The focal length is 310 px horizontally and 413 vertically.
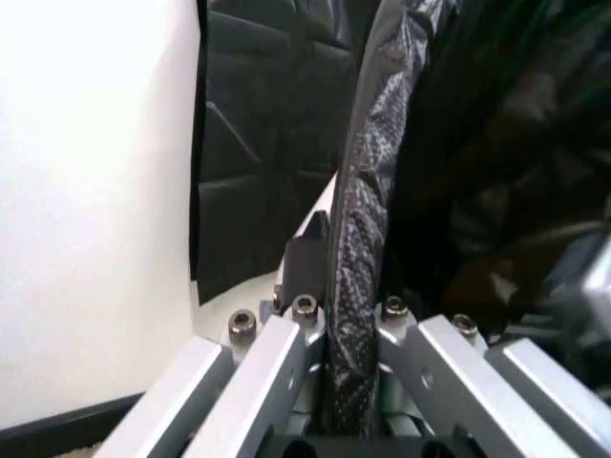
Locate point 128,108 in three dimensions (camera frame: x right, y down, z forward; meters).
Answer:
(-0.173, -0.091, 0.305)

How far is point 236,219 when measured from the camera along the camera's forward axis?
0.366m

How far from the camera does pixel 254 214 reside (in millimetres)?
379

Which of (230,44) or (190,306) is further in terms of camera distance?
(190,306)

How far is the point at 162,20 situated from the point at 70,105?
0.103 m

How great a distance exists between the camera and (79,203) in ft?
1.033

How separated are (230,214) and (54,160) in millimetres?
170

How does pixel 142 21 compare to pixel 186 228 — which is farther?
pixel 186 228

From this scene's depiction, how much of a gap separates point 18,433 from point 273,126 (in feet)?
1.353

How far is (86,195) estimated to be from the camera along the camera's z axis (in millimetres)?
315

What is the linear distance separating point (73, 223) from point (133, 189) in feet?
0.208

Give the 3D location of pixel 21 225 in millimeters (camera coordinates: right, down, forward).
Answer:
(-274, -4, 298)

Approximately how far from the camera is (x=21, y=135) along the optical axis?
0.896 feet

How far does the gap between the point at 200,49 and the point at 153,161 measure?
103 mm

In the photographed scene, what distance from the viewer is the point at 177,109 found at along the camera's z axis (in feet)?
1.070

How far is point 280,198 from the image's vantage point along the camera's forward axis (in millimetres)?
392

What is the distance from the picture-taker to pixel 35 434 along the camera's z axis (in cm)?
37.9

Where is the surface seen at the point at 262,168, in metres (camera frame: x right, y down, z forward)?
(-0.047, -0.055, 0.360)

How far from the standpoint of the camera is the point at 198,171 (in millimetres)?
325

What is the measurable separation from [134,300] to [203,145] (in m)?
0.185

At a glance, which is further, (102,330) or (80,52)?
(102,330)
